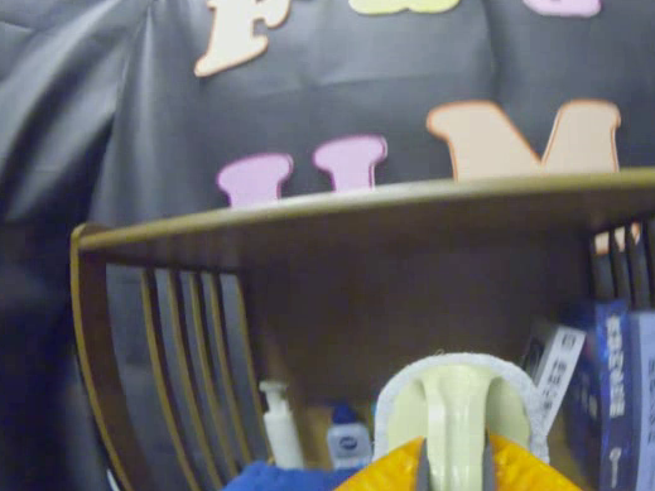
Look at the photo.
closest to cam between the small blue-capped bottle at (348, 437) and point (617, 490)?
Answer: Point (617, 490) is closer.
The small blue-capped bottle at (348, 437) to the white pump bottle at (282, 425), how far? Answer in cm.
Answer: Looks like 9.4cm.
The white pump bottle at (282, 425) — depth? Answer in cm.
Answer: Somewhere near 51.9cm.
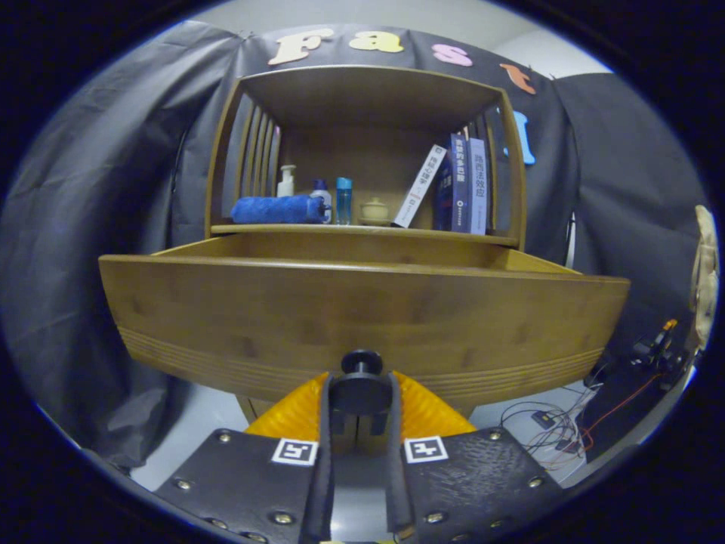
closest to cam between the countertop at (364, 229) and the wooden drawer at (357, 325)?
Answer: The wooden drawer is closer.
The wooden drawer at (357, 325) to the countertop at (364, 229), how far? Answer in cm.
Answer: Looks like 25.3cm.
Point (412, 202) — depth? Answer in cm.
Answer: Somewhere near 52.8cm.
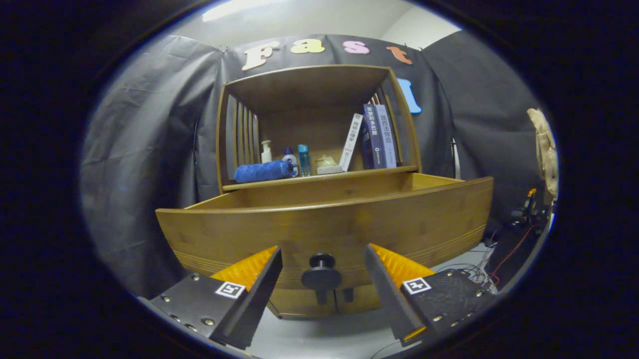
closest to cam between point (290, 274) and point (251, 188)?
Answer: Point (290, 274) is closer.
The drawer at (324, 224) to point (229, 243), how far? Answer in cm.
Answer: Looks like 11.0cm.
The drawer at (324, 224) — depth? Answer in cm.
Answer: Somewhere near 14.8cm.
